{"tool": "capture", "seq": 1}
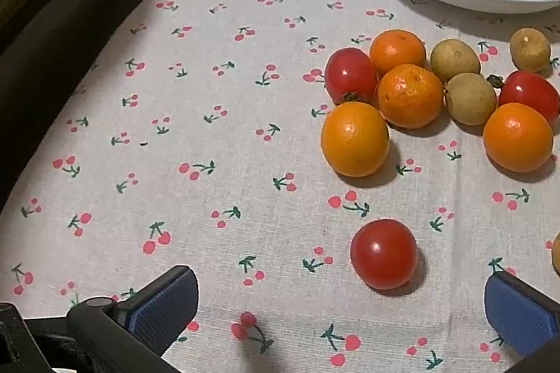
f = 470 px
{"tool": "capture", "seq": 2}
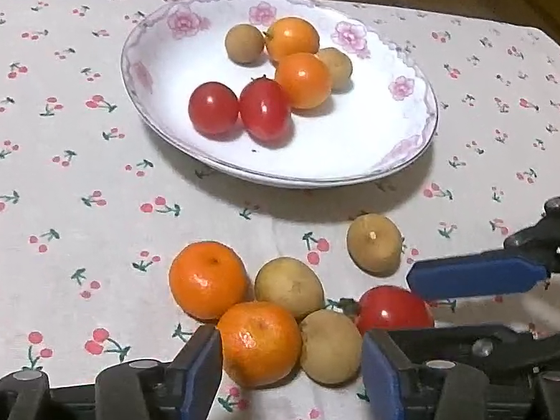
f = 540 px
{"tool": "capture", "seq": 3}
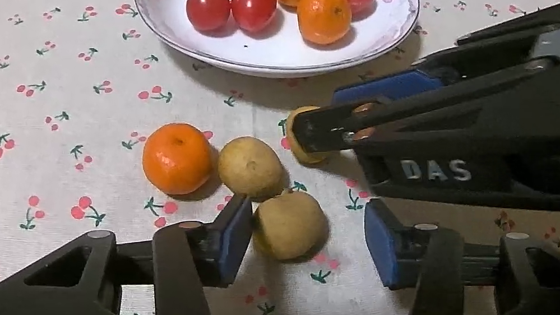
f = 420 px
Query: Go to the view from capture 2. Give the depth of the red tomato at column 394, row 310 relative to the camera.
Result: 21.7 cm or so.
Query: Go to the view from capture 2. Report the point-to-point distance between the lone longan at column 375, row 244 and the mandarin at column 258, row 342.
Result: Roughly 8.0 cm in a straight line.
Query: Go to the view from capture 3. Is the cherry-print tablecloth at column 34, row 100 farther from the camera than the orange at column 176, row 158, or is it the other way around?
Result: I'd go with the cherry-print tablecloth.
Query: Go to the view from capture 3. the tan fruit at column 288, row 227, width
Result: About 2.7 cm across.
